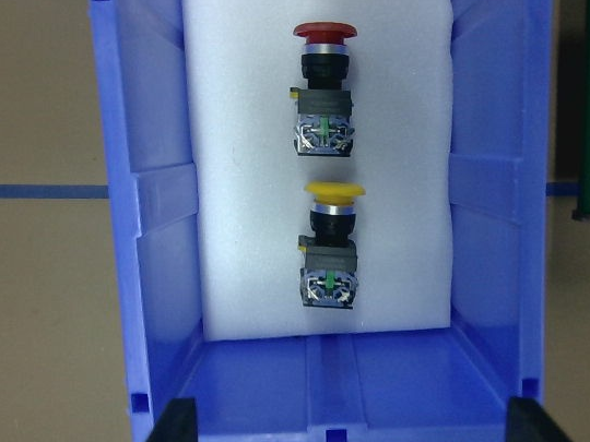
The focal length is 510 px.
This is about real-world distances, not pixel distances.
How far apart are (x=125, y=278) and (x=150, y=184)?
47 millimetres

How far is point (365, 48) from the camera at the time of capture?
32.5 centimetres

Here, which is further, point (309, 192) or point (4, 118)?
point (4, 118)

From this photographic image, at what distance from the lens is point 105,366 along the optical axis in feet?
1.277

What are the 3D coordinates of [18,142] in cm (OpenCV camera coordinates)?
(-19.6, -5.6, 36.8)

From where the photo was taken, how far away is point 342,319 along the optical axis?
349mm

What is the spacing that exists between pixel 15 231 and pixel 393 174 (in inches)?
10.82

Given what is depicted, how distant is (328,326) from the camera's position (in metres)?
0.349

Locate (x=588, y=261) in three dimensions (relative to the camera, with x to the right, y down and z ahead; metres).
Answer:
(0.220, 0.030, 0.371)

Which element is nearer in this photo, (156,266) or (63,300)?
(156,266)

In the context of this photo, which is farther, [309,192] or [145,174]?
[309,192]

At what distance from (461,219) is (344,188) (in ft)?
0.254

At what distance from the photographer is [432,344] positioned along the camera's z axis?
329mm

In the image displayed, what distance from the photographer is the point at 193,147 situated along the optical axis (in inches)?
13.25

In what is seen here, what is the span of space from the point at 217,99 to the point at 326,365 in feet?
0.599

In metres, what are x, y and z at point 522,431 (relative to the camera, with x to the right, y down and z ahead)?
(0.060, 0.056, 0.131)

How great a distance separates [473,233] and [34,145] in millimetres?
305

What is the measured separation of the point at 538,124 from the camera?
22.3 cm

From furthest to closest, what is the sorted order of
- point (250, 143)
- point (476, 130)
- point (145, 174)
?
point (250, 143), point (476, 130), point (145, 174)

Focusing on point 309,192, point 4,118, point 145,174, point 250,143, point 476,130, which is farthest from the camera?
point 4,118

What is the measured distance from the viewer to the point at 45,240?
1.237ft

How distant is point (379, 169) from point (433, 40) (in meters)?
0.088

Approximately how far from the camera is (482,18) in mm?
269
